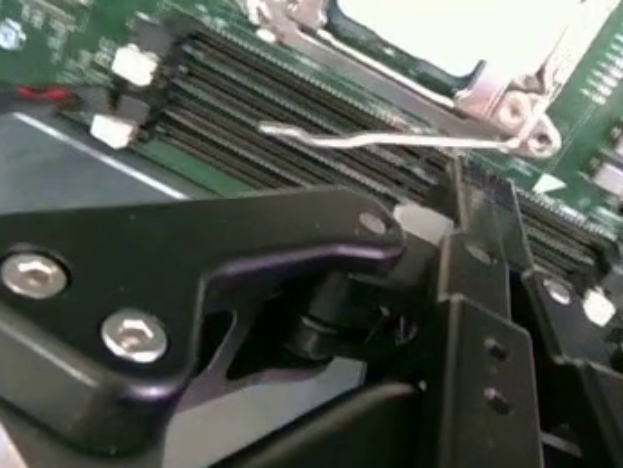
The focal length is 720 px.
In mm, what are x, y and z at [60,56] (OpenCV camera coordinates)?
(-71, -51, 216)

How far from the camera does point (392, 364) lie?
0.109m

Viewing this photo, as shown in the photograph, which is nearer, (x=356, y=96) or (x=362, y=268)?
(x=362, y=268)

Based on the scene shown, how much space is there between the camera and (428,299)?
0.109 meters

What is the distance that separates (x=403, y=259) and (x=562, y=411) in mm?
36

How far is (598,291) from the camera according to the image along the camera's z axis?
0.194 m

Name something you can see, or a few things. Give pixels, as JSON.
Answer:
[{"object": "thin wire lever", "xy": [358, 140]}]

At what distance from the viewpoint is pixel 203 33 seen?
0.199m

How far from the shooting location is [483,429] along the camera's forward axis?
0.250 feet

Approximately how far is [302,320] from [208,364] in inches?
0.70

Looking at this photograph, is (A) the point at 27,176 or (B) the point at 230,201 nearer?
(B) the point at 230,201

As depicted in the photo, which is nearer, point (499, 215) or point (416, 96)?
point (499, 215)

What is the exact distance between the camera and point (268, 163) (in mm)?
216

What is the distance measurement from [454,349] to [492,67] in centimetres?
11.3

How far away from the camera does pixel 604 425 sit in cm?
8.6

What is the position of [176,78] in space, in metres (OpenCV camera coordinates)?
(-0.037, -0.043, 0.204)

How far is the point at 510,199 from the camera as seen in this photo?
0.494 ft
